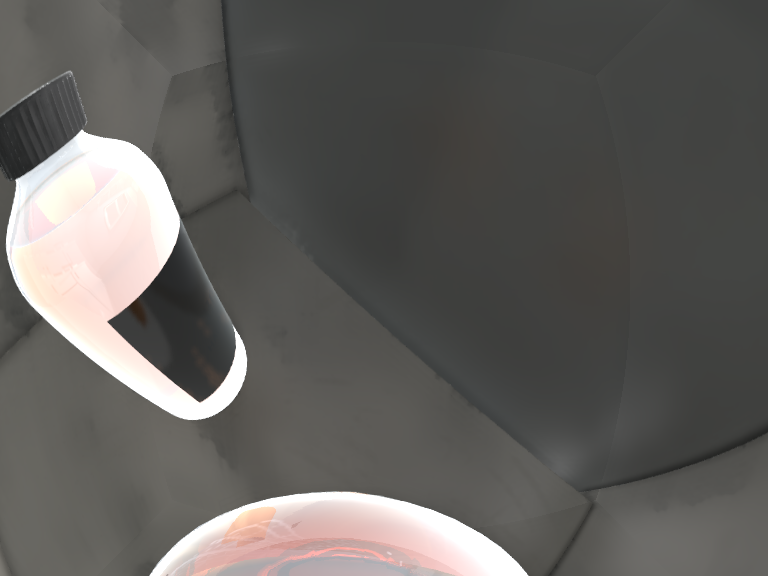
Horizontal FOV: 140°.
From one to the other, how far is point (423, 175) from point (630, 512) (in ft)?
0.675

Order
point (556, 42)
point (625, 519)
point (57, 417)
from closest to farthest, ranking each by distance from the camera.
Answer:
point (556, 42) → point (625, 519) → point (57, 417)

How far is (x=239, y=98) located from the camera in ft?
0.685

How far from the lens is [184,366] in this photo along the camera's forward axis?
111mm

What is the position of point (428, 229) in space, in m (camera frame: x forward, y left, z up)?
(0.147, -0.021, 0.028)

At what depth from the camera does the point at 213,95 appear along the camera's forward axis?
0.200 meters

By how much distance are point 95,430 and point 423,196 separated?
25.1 cm

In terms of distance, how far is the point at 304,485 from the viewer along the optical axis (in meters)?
0.140

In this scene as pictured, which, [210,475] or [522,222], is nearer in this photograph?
[522,222]

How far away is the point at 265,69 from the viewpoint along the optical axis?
163 millimetres

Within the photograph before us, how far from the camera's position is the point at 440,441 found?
6.39 inches

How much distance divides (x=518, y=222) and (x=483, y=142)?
32 millimetres

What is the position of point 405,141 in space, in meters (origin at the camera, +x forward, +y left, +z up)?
(0.126, -0.009, 0.063)

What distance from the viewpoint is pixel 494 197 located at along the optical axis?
11.1 cm

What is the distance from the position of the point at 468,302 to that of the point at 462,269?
0.019 m

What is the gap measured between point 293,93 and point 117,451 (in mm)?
249

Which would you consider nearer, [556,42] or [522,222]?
[556,42]

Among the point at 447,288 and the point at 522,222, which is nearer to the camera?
the point at 522,222

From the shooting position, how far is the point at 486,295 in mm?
142

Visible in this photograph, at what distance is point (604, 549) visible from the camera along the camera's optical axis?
9.2 cm

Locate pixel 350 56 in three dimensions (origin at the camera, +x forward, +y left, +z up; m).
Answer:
(0.115, 0.015, 0.105)

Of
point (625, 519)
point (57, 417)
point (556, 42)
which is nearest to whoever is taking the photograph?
point (556, 42)

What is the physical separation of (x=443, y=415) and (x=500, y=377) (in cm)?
4.0
